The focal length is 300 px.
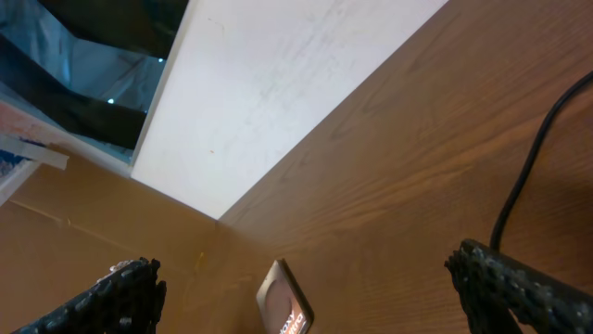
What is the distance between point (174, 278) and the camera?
3.158 ft

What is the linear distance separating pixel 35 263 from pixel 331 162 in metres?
0.844

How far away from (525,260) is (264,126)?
65.1cm

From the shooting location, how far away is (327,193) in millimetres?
488

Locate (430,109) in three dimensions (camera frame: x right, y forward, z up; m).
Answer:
(0.167, 0.366, 0.069)

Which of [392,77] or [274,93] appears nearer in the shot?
[392,77]

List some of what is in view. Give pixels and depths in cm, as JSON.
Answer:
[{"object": "charger", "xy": [531, 158], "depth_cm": 22.7}, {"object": "phone", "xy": [285, 306], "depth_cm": 41.8}]

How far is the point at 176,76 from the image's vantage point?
73.1 centimetres

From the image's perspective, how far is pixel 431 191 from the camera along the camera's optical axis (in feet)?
0.980

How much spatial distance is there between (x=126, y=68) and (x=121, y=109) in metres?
0.156

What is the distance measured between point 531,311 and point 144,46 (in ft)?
2.928

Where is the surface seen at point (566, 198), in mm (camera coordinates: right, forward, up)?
(179, 195, -21)

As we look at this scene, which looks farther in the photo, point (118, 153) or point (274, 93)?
point (118, 153)

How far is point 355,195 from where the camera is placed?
0.414 metres

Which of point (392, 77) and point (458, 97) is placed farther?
point (392, 77)

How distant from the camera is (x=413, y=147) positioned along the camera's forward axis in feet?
1.173

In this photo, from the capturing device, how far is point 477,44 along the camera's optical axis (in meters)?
0.349

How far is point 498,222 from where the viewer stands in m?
0.224
